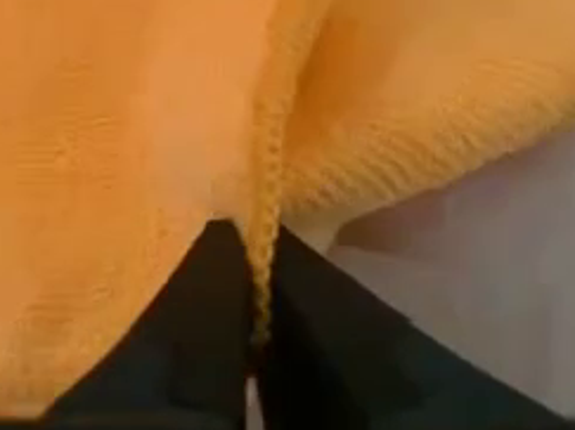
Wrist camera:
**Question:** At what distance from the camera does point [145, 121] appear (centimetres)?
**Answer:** It's roughly 13.8 cm from the lens.

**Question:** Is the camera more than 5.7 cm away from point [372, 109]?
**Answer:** Yes.

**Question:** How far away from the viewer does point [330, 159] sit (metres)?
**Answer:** I'd estimate 0.127 m.

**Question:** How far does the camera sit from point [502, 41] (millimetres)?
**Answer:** Close to 142 mm.

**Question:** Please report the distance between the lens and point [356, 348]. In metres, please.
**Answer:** It's 0.074 m away.

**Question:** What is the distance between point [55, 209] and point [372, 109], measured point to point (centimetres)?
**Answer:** About 5.9 cm apart.

